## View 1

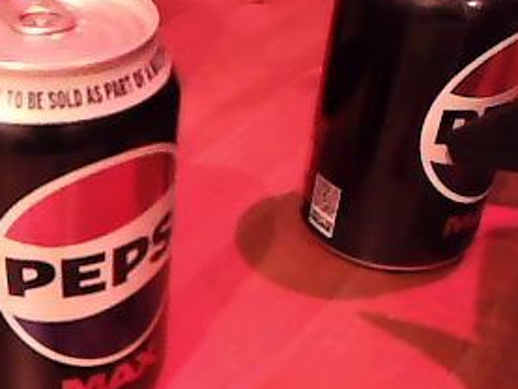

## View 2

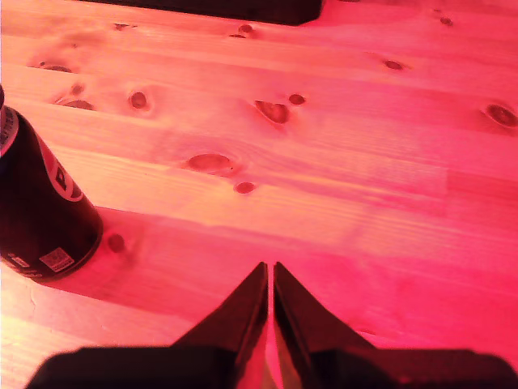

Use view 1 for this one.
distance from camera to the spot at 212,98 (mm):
420
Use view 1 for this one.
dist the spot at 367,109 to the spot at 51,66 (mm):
137
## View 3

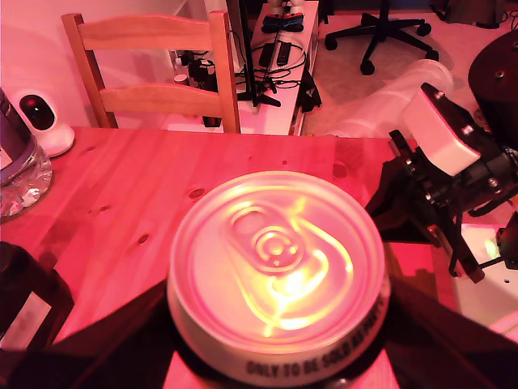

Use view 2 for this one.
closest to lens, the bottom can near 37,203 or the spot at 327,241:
bottom can near 37,203
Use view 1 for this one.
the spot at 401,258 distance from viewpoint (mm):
310
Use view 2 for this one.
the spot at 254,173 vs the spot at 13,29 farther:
spot at 13,29
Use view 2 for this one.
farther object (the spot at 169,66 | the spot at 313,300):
spot at 169,66
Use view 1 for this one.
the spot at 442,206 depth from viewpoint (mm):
298
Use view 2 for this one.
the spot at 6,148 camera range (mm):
176
